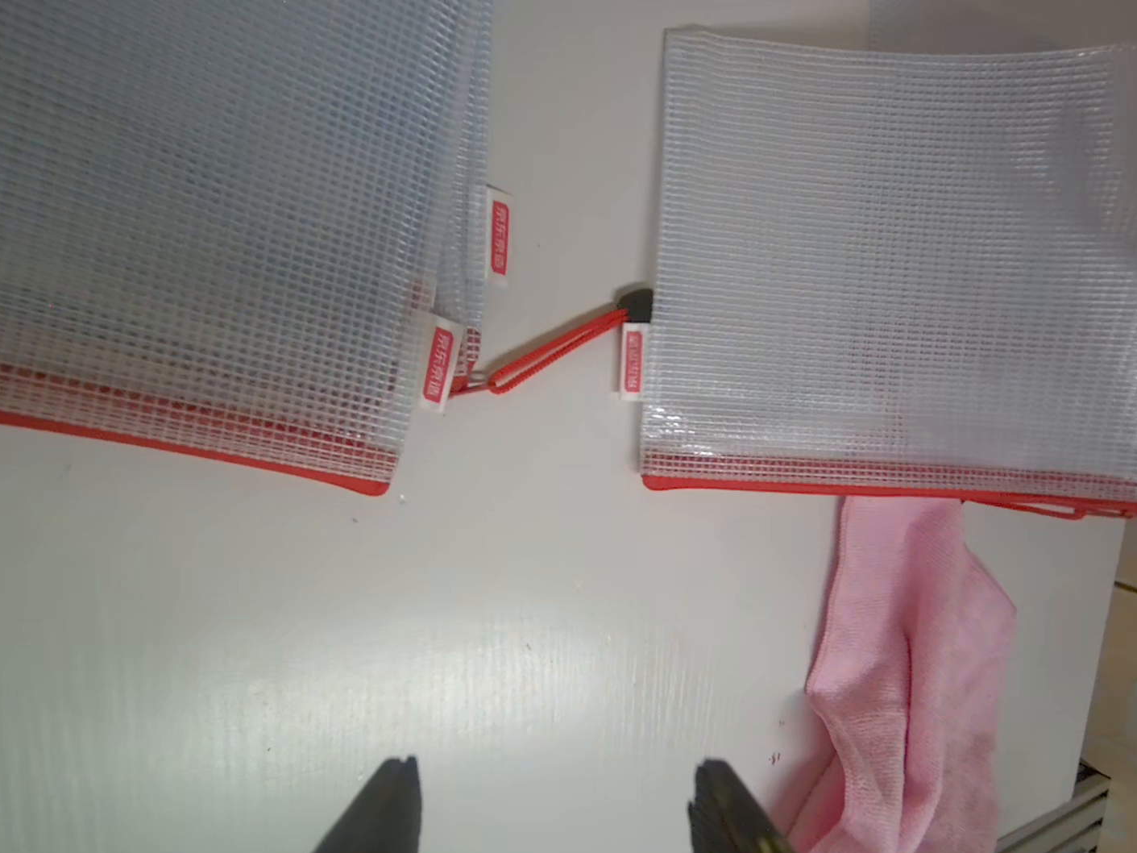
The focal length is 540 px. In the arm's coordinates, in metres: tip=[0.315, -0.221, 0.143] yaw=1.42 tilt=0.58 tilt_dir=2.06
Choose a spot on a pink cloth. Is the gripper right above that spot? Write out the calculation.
Pink cloth: at (906, 683)
Spot straight below the gripper: (402, 582)
Gap right in the picture ≈ 0.290 m
Gap up in the picture ≈ -0.096 m
Picture right, in the arm's axes = (cos(yaw), sin(yaw)) = (cos(1.42), sin(1.42)) = (0.150, 0.989)
Picture up, in the arm's axes = (-sin(yaw), cos(yaw)) = (-0.989, 0.150)
Move = gap right × picture right + gap up × picture up = 0.290 × (0.150, 0.989) + (-0.096) × (-0.989, 0.150) = (0.138, 0.272) m
Target = tip + move = (0.315, -0.221) + (0.138, 0.272) = (0.453, 0.051) m
Length of the move = √(0.138² + 0.272²) = 0.305 m
Lined up (within 0.02 m)? 0.305 ≥ 0.02, so no
